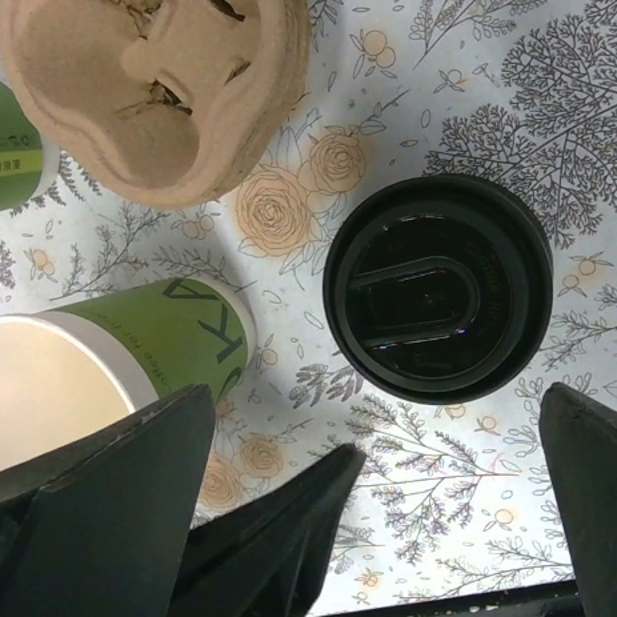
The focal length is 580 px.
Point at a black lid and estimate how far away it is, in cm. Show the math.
Location: (440, 256)
Edges: (438, 176), (438, 403)
Size in pixels = 403 - 176 = 227 px
Real size ≈ 8.8 cm
Distance = focal length × real size / size in pixels = 580 × 8.8 / 227 = 22.5 cm
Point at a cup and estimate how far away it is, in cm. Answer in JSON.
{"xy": [63, 367], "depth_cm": 20.4}
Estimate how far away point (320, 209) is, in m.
0.272
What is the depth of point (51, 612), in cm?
7.7
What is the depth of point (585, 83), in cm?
22.4
